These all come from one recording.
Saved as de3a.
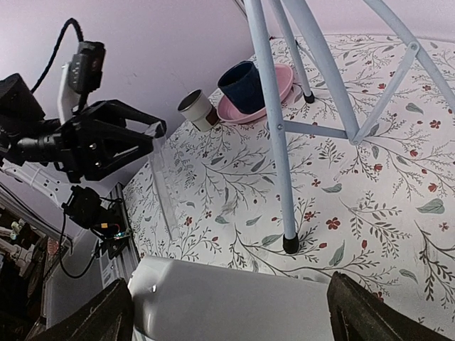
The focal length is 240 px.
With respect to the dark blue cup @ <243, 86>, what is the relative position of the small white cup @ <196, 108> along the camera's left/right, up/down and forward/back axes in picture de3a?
Left: 4 in, down: 1 in, forward: 3 in

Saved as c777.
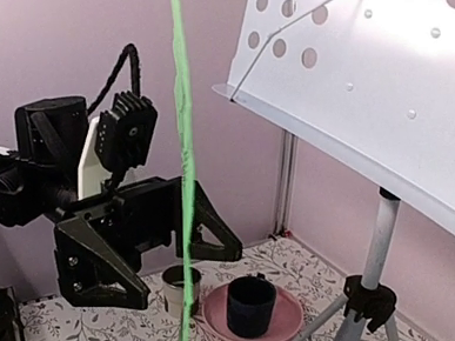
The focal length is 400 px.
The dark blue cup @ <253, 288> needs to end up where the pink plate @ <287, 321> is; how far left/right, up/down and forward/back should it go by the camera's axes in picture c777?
Right: 3 in, down: 3 in, back: 0 in

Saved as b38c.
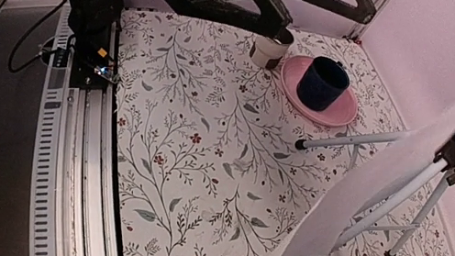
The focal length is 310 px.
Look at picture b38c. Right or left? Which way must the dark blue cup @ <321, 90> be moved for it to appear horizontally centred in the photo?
Left

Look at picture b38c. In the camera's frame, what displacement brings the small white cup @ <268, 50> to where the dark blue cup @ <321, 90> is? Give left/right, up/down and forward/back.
Right: 4 in, down: 4 in, back: 1 in

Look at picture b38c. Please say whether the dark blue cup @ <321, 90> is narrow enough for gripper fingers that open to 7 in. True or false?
True

